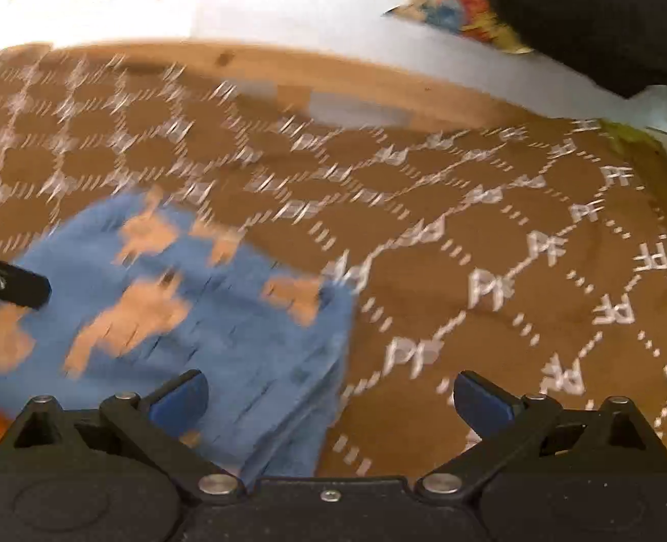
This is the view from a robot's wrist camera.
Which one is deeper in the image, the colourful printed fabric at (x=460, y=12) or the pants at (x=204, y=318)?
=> The colourful printed fabric
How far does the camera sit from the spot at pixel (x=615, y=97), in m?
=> About 0.464 m
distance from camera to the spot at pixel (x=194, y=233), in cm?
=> About 26.2 cm
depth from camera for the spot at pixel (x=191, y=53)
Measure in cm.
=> About 45.9 cm
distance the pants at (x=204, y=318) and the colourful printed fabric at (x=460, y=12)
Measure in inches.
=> About 22.1 in
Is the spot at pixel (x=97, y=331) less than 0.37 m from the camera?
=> Yes
